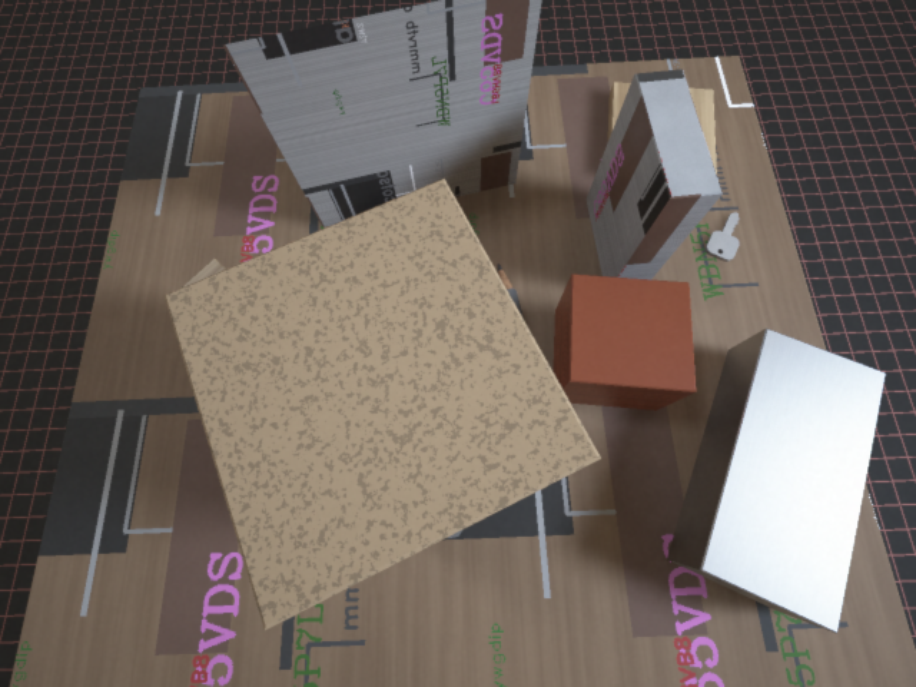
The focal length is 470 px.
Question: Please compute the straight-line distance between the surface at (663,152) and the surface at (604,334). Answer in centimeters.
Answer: Roughly 9.9 cm

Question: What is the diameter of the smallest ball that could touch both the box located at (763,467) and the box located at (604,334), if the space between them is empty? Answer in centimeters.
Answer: Roughly 3.2 cm

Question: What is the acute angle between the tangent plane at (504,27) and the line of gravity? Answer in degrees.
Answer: Roughly 0°

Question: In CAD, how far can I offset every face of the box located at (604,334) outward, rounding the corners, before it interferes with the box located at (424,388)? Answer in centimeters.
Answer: Roughly 4.8 cm

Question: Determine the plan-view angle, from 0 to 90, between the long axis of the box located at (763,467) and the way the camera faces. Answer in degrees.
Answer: Roughly 29°

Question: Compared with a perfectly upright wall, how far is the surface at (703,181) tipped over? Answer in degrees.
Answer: Roughly 90°

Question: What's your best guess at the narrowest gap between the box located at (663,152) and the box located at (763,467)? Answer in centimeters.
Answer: Roughly 7.0 cm

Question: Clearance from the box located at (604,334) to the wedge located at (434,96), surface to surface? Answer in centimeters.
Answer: Roughly 11.1 cm

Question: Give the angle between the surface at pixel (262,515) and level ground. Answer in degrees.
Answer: Roughly 0°

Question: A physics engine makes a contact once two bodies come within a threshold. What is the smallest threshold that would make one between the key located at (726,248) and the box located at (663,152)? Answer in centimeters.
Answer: Roughly 5.3 cm

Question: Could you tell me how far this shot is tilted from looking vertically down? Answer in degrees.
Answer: Roughly 18°

